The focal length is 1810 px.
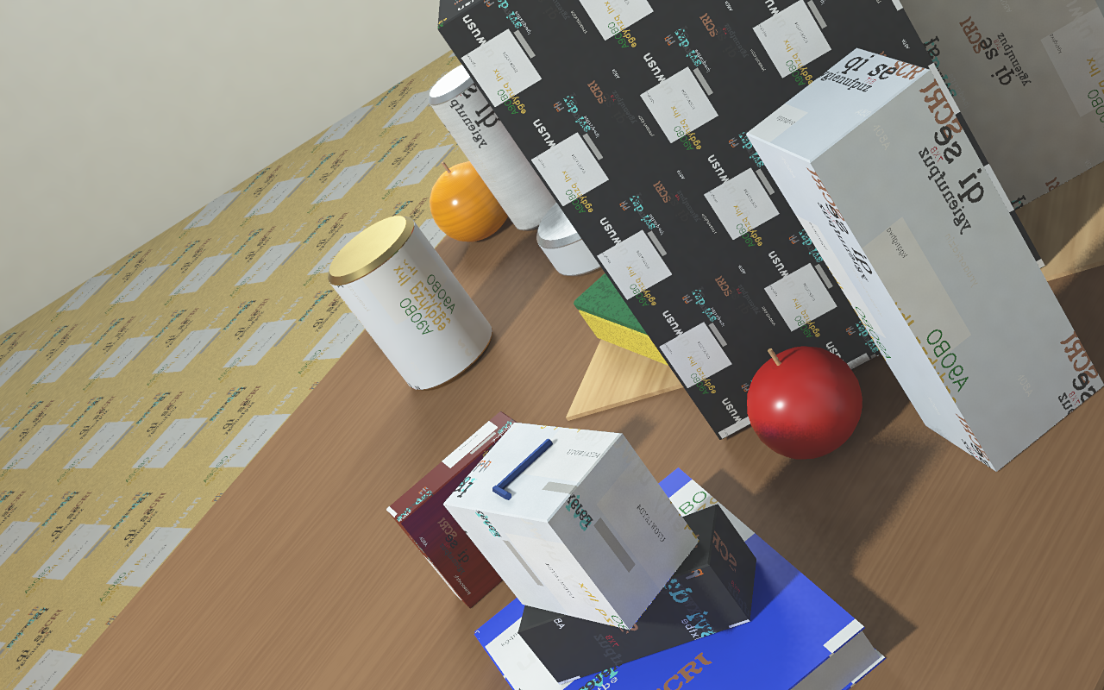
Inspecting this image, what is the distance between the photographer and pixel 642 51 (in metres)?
0.920

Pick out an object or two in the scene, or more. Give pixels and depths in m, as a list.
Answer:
- box (574,523): 0.812 m

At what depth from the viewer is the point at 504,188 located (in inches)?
55.49

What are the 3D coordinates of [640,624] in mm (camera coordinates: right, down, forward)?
(42, 134, 869)

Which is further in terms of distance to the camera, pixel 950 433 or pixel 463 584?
pixel 463 584

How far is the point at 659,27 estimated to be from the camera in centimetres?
91.4

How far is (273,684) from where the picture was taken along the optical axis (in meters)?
1.107

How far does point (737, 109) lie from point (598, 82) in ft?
0.243

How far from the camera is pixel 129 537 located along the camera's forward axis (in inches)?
128.84

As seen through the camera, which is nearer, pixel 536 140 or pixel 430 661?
pixel 536 140

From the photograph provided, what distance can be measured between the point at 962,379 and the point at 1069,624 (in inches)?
5.30

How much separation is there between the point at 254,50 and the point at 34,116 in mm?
582

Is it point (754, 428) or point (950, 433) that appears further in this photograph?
point (754, 428)

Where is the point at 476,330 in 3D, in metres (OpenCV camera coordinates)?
(-0.054, -0.010, 1.298)

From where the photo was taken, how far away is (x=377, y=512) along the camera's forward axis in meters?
1.207

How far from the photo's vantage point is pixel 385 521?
1191 millimetres

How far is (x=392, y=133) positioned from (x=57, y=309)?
108.4 cm

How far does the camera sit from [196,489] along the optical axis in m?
3.274
